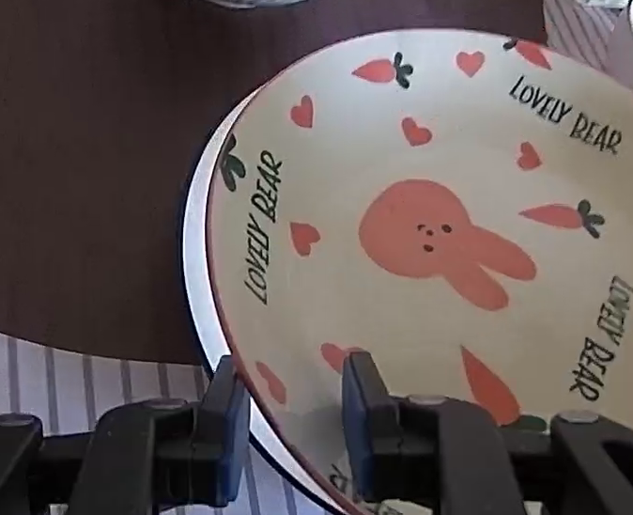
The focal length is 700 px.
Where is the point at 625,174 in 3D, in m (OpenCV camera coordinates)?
(0.103, -0.027, 0.219)

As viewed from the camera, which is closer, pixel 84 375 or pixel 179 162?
pixel 84 375

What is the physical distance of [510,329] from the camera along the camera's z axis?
7.51 inches

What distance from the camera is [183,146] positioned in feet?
0.898

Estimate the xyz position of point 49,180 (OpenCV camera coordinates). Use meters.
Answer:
(-0.097, -0.027, 0.244)

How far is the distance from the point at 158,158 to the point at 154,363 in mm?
82

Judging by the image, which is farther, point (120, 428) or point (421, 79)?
point (421, 79)

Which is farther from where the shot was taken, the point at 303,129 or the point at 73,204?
the point at 73,204

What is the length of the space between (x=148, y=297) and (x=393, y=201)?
0.315ft

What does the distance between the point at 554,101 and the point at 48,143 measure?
181 millimetres

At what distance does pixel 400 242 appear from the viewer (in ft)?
0.622

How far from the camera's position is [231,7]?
31.7 centimetres

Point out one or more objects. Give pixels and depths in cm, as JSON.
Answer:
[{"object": "pink-rimmed rabbit-print ceramic plate", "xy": [470, 227], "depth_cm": 20.1}]

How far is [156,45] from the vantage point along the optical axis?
291 millimetres

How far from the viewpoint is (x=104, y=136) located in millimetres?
261

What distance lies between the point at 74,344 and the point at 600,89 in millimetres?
194

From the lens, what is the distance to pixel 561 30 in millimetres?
418

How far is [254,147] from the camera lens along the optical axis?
17.4cm
